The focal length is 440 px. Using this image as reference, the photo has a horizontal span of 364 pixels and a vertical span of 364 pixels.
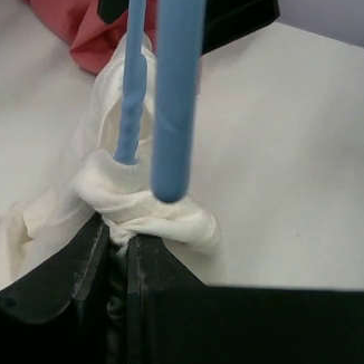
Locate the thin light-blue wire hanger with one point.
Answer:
(179, 43)

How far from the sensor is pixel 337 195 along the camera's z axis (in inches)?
19.96

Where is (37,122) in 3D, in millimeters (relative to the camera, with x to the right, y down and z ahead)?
(-181, -75, 530)

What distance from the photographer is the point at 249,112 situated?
0.577 meters

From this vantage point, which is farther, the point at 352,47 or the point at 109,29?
the point at 352,47

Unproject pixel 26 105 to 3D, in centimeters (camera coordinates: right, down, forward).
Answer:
(-20.2, -9.9, 54.5)

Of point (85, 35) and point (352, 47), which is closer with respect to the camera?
point (85, 35)

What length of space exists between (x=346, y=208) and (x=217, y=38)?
310mm

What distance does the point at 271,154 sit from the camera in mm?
536

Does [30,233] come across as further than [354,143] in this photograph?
No

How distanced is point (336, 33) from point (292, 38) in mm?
100

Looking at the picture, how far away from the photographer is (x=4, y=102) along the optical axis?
0.546 m

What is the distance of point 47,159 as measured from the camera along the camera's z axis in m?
0.495

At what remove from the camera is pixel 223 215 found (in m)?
0.475

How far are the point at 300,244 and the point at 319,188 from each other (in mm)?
81

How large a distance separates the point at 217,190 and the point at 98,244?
1.273 ft

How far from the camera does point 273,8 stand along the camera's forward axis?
254mm

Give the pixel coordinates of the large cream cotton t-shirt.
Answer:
[145,211]

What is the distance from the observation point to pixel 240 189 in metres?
0.498
